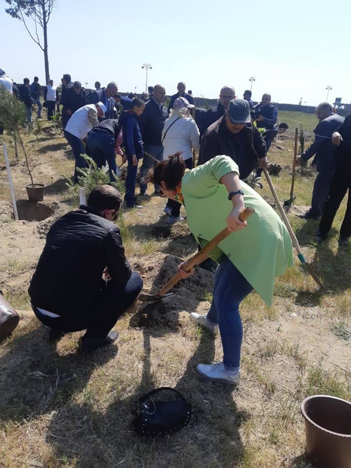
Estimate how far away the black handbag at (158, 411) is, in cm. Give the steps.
Edge pixels: (134, 412), (191, 412)
Physical size ~ 35.0 cm
Size in pixels = 191 - 134 = 57 px
Focal length ~ 360 px
Distance = focal length * physical size / size in pixels = 360 * 35.0 / 57 = 221.1 cm
